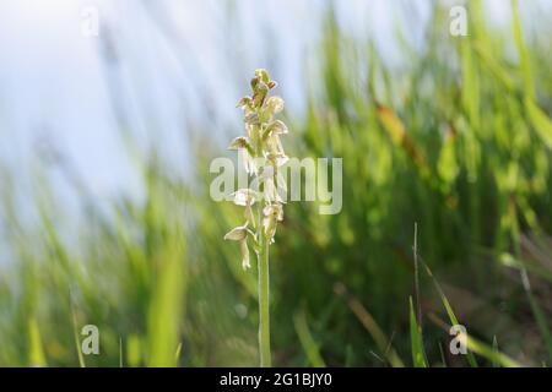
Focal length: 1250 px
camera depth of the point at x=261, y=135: 483 mm
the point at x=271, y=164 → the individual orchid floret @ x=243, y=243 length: 38 mm
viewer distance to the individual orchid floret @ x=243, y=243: 499 mm
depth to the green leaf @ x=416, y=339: 520 mm
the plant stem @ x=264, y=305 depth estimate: 471 mm
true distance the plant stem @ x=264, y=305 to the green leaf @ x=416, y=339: 81 mm
